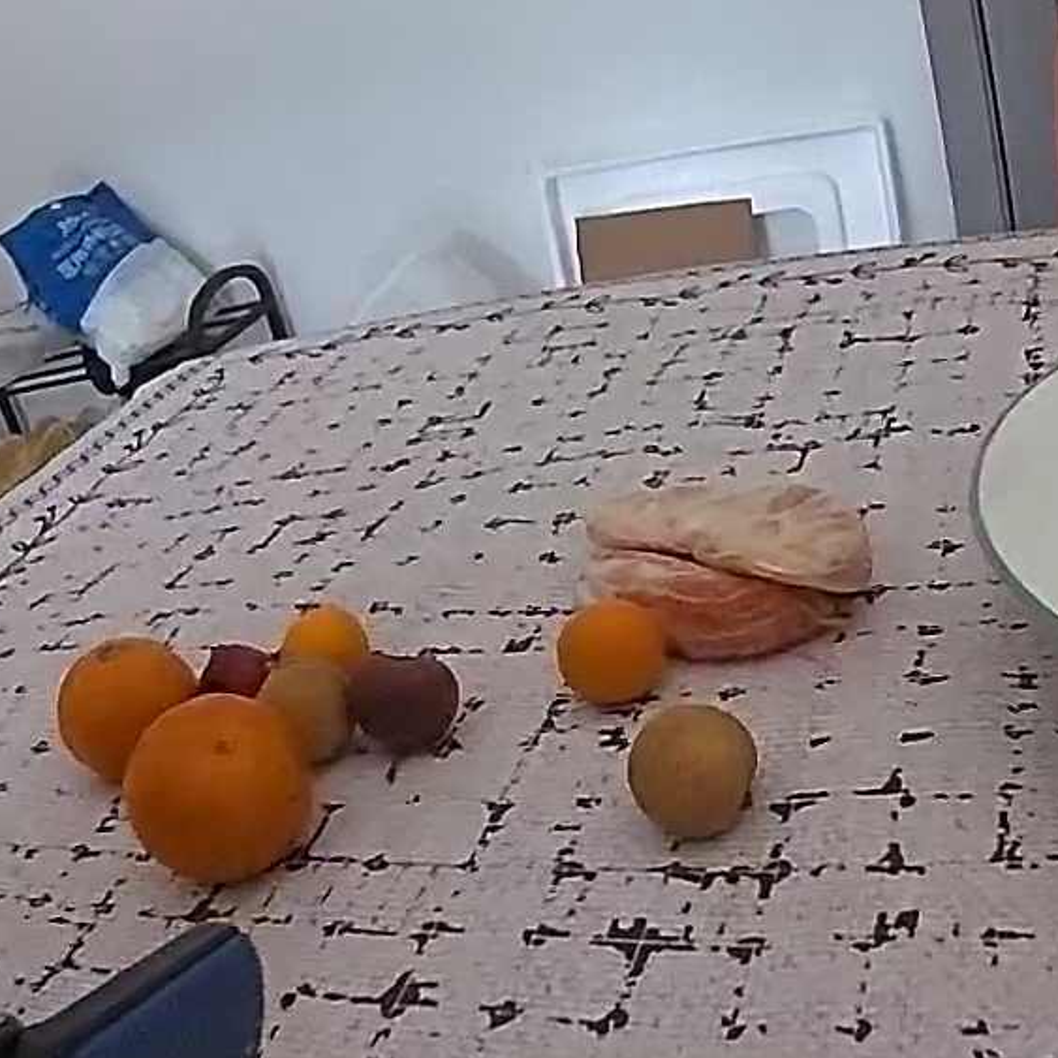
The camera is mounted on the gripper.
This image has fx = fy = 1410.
Q1. If arms enter from the left and right edges of the photo and the nearer arm always does the grasp, should the left arm take the peeled citrus?
a. yes
b. no
A1. b

Q2. Panning which way, left or right, would carry the peeled citrus out of view before it ever reaches the centre?
a. right
b. left
A2. b

